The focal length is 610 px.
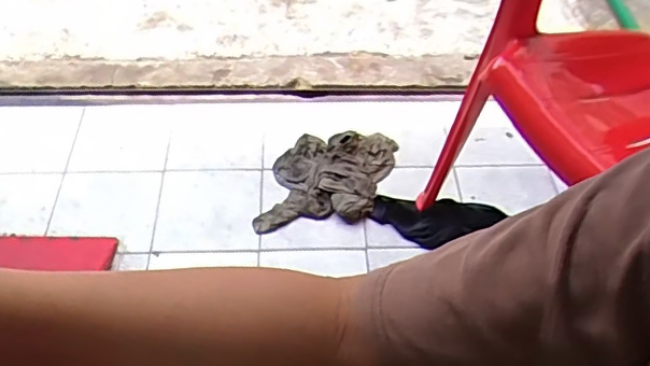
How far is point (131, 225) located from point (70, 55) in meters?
0.720

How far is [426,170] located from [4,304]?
1044 millimetres

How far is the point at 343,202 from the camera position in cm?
116.9

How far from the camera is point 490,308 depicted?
0.301 m

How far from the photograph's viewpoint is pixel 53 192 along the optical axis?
3.914 ft

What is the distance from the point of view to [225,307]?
1.097 ft

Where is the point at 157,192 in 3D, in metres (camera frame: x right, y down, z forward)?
(-0.326, 0.018, 1.179)

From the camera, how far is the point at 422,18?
1725mm

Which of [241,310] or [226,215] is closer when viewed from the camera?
[241,310]

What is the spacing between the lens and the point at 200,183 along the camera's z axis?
120.5cm

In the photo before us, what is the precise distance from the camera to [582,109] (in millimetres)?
806

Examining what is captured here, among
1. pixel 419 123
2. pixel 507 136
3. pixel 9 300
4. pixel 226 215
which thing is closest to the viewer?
pixel 9 300

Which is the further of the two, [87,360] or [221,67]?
[221,67]

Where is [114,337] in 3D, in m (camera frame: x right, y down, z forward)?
(-0.106, 0.078, 0.306)

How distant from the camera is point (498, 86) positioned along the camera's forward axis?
874 millimetres

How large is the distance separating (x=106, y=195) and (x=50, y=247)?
0.444ft

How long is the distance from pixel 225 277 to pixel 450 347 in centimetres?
13.4

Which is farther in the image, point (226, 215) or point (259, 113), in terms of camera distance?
point (259, 113)

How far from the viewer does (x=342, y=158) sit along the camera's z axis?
4.014 ft

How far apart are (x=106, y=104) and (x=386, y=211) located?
27.86 inches

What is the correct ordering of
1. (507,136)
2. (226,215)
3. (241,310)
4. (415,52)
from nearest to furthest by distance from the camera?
(241,310) → (226,215) → (507,136) → (415,52)

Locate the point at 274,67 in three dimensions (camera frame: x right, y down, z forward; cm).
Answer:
(-12.9, -29.8, 156.0)

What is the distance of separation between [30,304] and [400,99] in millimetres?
1246
